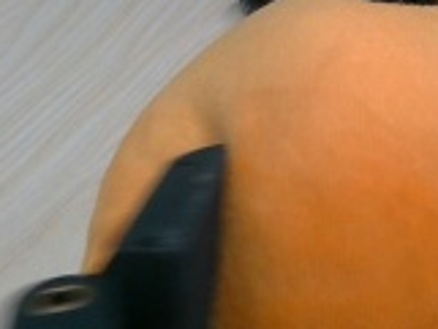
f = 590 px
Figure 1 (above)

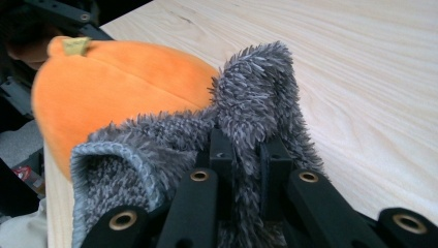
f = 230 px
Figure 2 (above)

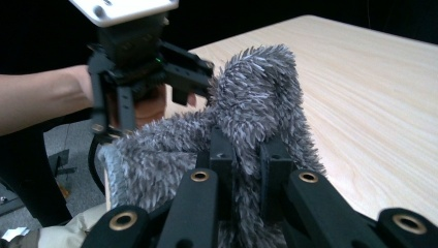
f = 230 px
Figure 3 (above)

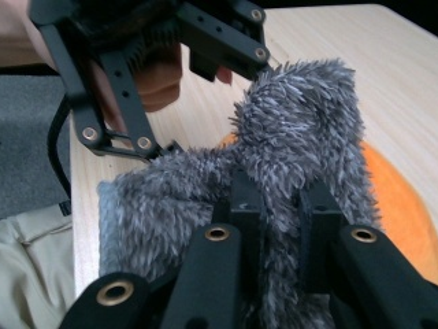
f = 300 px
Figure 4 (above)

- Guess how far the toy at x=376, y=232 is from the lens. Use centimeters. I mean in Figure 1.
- 8.3 centimeters
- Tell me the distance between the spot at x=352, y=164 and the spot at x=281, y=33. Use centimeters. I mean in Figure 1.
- 2.7 centimeters
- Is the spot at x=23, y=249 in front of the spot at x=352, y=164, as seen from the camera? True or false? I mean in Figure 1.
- false
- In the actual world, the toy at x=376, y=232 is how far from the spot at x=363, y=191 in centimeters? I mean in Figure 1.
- 0.6 centimeters
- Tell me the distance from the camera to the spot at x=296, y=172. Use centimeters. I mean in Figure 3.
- 7.2 centimeters
